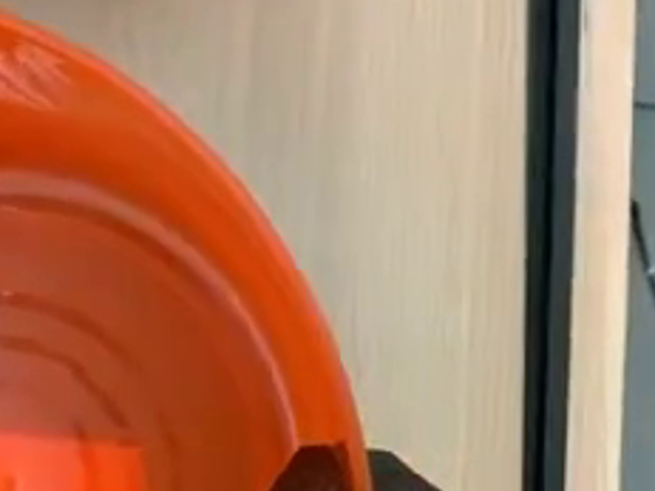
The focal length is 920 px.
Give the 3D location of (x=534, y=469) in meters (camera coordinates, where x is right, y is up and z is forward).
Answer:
(0.057, -0.063, 0.256)

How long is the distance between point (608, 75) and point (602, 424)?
3.98 inches

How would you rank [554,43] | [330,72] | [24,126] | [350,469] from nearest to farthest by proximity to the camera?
[350,469]
[24,126]
[330,72]
[554,43]

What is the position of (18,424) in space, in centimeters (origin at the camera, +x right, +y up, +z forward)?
(-5.0, -2.9, 14.4)

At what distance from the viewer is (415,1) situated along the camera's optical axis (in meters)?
0.231

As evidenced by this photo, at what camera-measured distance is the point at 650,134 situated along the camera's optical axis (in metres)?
1.264

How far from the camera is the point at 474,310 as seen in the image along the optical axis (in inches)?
8.89

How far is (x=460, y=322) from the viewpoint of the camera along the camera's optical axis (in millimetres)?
225

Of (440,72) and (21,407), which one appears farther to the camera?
(440,72)

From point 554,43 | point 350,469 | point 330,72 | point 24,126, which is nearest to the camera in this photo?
point 350,469

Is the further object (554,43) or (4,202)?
(554,43)

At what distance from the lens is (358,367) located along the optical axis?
0.717 feet

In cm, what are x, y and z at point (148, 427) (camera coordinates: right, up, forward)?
(-2.9, -2.9, 14.4)

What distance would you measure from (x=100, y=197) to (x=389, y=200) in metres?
0.100

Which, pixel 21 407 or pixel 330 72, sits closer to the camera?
pixel 21 407

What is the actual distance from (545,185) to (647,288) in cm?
104.6

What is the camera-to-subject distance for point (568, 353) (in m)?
0.261

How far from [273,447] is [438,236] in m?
0.099

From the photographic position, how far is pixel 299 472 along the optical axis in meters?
0.094

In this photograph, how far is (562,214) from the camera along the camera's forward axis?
261 mm

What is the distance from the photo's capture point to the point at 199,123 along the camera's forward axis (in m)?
0.217

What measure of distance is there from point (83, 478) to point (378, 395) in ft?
0.298

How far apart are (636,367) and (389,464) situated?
47.21 inches
